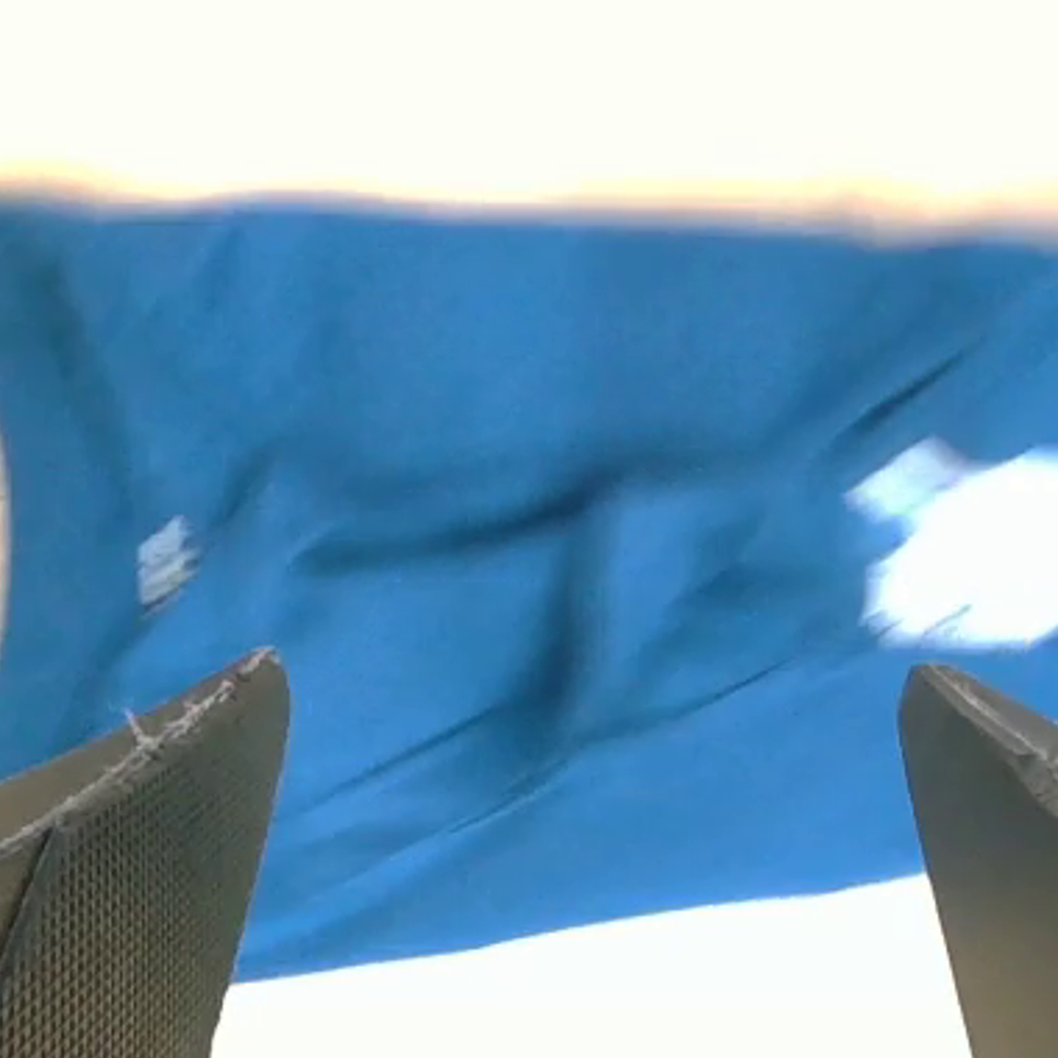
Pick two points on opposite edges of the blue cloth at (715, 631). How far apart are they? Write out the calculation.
True size ≈ 22.0 cm
Opposite edges: (712, 900), (720, 226)
Size in the image = sqrt((720 - 712)^2 + (900 - 226)^2) = 674 px
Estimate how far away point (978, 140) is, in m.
0.40
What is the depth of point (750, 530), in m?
0.36
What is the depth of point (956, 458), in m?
0.40
